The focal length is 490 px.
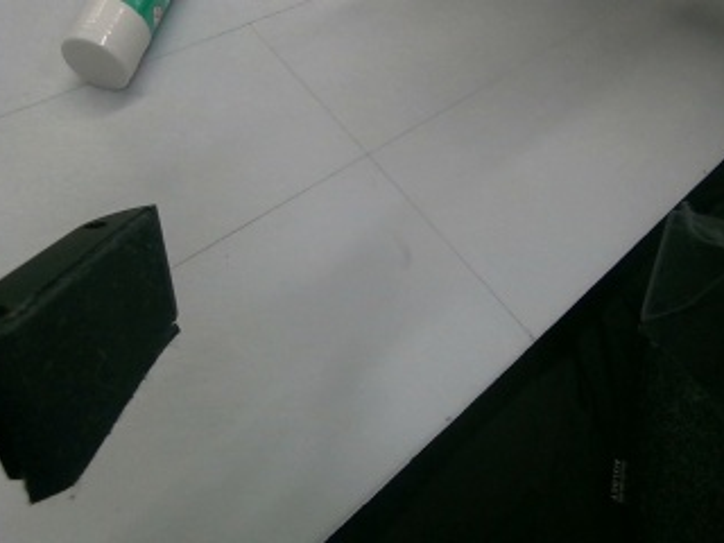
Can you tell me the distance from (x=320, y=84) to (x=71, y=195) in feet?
0.384

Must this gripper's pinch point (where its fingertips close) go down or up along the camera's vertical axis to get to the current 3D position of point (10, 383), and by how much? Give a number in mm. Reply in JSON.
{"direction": "down", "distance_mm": 18}

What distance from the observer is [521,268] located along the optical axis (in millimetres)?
211

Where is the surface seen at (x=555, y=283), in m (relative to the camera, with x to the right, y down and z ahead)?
(0.084, 0.005, 0.211)

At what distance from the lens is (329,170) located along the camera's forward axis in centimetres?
21.3

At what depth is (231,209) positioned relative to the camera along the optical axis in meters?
0.198

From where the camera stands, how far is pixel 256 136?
0.214m

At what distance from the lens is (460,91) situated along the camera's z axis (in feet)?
0.811

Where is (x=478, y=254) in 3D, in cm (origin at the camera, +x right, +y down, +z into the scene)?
(5.0, -0.7, 20.9)

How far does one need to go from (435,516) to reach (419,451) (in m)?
0.022

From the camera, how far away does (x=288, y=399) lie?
6.72 inches

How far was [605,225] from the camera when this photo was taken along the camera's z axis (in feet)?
0.752

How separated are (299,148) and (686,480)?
8.07 inches

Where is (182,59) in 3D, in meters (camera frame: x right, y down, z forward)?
(-0.081, -0.096, 0.224)

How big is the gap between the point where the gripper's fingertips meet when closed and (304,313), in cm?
8.5

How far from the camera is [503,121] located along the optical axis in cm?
24.4

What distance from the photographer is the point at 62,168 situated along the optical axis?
0.192m

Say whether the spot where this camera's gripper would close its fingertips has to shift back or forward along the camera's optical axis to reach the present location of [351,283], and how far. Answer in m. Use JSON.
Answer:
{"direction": "forward", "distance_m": 0.086}

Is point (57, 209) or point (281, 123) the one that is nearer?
point (57, 209)

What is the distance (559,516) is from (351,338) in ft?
0.337

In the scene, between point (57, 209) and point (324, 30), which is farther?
point (324, 30)

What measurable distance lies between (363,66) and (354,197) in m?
0.077

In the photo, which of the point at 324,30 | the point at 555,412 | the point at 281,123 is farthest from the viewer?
the point at 324,30

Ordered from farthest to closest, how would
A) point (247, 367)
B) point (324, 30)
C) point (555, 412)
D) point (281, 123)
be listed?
point (324, 30) > point (281, 123) > point (555, 412) > point (247, 367)

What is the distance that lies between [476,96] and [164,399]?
0.654 feet

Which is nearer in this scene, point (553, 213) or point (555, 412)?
point (555, 412)

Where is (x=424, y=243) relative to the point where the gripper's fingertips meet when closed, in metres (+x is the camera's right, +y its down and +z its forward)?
(0.018, -0.007, 0.099)
